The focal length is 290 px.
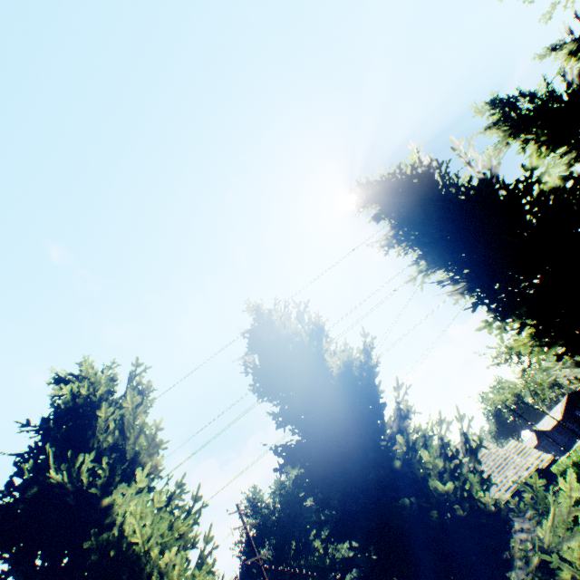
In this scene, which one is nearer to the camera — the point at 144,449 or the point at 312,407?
the point at 312,407

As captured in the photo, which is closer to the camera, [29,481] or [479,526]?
[479,526]

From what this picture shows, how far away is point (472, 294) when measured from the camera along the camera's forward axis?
7.88 metres

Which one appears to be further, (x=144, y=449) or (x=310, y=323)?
(x=144, y=449)

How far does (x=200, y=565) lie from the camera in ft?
19.1

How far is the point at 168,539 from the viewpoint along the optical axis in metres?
5.84

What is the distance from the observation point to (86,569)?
4.60 metres

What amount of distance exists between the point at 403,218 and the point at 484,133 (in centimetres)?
681

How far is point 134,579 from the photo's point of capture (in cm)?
464

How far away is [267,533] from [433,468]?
83.4 meters

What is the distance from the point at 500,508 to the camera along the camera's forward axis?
3555 millimetres

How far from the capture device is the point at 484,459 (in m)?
22.1

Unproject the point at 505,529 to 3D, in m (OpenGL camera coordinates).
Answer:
(2.82, -3.14, -3.80)

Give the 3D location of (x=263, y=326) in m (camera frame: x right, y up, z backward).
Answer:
(-0.68, -0.93, -7.33)

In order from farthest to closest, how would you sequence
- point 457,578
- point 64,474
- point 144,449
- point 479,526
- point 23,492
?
point 144,449
point 64,474
point 23,492
point 457,578
point 479,526

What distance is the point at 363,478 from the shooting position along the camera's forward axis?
4.11 meters

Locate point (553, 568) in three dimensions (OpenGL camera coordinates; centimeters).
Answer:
(337, -356, -371)

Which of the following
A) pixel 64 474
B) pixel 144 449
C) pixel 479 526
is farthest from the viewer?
pixel 144 449

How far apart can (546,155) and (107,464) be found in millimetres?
14635

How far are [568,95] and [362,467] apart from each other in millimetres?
11420

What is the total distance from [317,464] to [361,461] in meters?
0.86

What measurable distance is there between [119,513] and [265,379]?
12.6 feet

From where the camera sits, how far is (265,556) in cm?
5569
